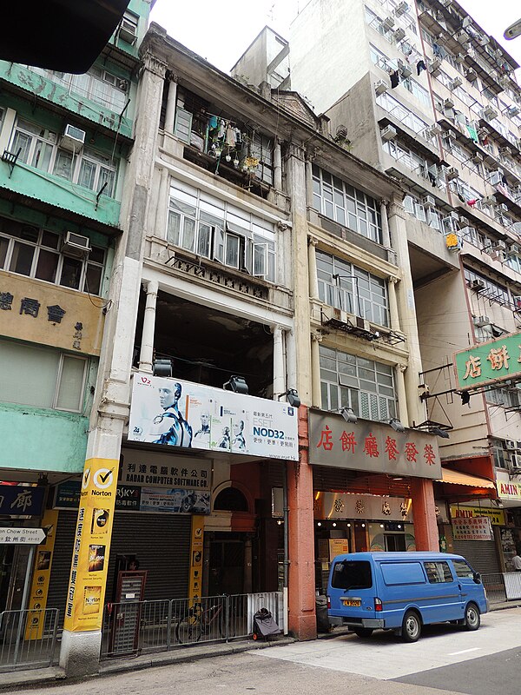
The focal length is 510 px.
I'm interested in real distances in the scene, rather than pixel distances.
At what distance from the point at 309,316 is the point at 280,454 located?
4949 millimetres

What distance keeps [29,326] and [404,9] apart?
2993 centimetres

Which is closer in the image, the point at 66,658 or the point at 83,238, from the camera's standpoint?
the point at 66,658

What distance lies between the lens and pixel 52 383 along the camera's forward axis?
12141mm

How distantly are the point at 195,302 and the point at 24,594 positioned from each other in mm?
8376

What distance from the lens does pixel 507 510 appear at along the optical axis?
25.8m

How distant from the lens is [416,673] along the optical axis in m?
9.05

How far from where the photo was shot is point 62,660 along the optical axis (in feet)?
32.7

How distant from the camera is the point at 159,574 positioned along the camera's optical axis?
15.1 m

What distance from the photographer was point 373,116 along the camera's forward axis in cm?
2491

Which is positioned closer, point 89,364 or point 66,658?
point 66,658

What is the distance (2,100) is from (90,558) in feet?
37.3

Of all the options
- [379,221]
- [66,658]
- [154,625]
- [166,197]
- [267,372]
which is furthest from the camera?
[379,221]

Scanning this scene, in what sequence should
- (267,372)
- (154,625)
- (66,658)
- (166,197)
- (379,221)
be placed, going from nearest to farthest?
(66,658) → (154,625) → (166,197) → (267,372) → (379,221)

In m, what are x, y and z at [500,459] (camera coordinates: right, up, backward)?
(10.80, -5.02, -22.84)

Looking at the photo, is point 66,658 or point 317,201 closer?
point 66,658

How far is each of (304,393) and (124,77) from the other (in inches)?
441

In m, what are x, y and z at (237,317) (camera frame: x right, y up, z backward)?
(-0.73, 0.95, -16.05)

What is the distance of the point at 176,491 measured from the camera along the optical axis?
51.6 ft

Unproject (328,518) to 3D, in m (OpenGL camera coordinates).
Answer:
(2.40, -6.01, -17.88)

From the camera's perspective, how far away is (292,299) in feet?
54.7

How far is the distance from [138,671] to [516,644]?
848 cm

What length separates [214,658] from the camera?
11.2 m
